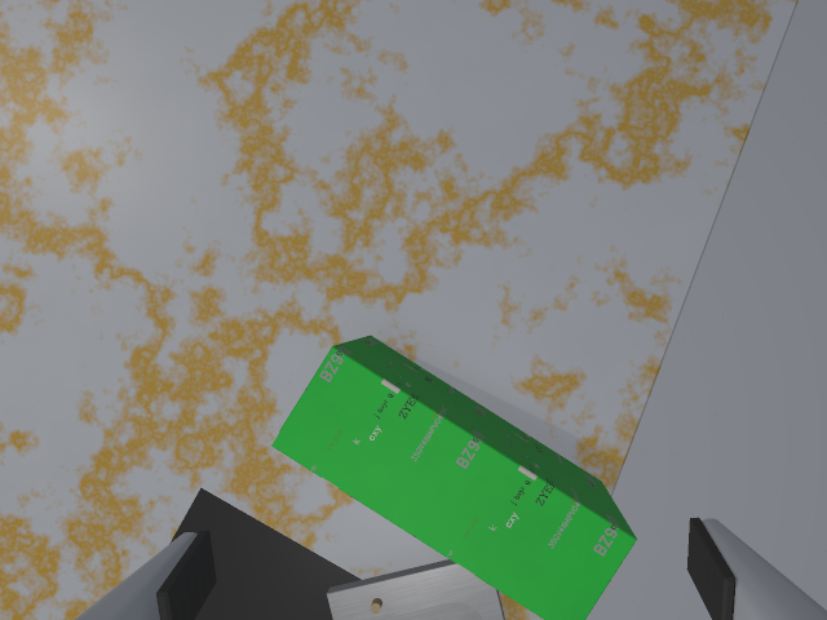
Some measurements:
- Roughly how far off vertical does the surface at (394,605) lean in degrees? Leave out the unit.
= 90
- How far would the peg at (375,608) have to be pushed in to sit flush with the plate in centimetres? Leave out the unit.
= 1
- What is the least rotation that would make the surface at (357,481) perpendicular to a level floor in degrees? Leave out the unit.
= 90
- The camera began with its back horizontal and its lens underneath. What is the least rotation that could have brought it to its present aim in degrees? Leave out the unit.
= 7
